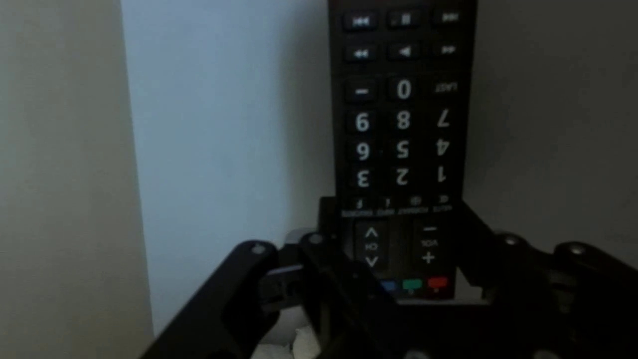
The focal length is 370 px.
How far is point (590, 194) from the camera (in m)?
0.172
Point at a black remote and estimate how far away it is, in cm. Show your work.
Pixel: (401, 40)
Edge pixels: (334, 149), (465, 149)
Apparent size = 465 - 334 = 131 px
Actual size ≈ 4.4 cm
Depth = focal length * actual size / apparent size = 370 * 4.4 / 131 = 12.4 cm
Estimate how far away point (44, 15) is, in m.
0.129
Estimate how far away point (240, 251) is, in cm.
11.5
